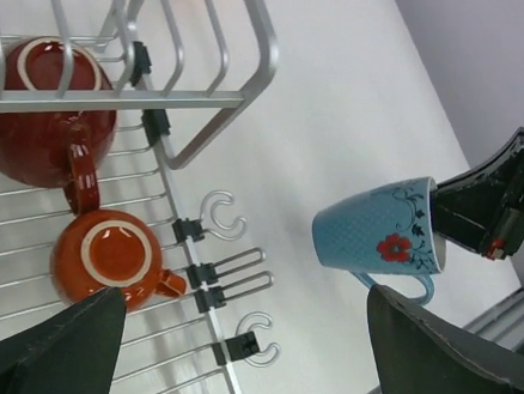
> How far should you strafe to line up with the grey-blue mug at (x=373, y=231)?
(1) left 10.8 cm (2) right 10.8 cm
2
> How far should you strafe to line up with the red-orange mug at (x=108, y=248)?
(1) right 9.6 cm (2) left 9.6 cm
2
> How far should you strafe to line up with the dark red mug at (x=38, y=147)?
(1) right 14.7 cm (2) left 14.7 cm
2
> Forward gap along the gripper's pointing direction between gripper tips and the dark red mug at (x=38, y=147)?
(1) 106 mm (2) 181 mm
2
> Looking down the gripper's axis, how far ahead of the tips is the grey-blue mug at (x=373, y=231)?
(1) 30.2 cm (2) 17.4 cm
2
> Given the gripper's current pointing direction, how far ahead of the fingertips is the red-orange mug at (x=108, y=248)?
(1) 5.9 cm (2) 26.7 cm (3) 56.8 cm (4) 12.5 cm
4
